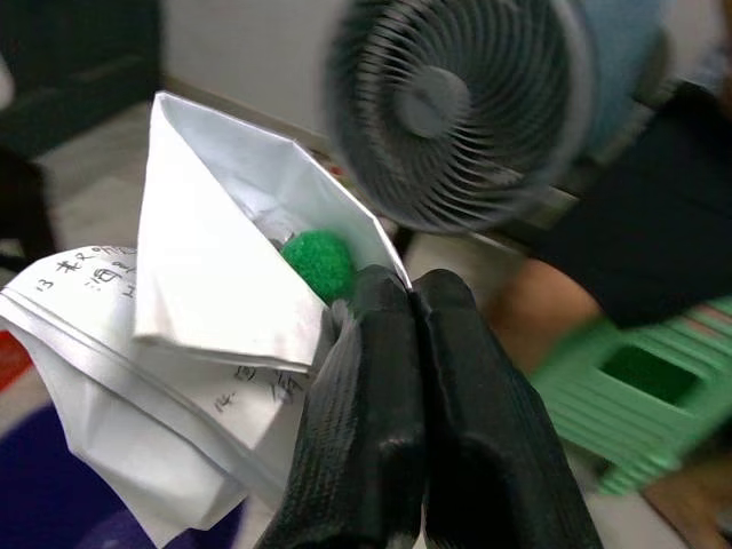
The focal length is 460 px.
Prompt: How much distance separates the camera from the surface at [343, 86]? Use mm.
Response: 474 millimeters

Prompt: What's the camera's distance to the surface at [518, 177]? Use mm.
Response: 412 millimeters

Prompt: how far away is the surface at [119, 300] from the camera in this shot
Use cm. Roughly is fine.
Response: 10 centimeters

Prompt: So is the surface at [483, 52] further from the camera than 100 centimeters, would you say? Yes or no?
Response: no

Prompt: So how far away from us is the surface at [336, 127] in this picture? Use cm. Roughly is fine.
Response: 49 centimeters

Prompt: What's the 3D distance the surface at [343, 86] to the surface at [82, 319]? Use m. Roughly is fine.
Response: 0.43 meters

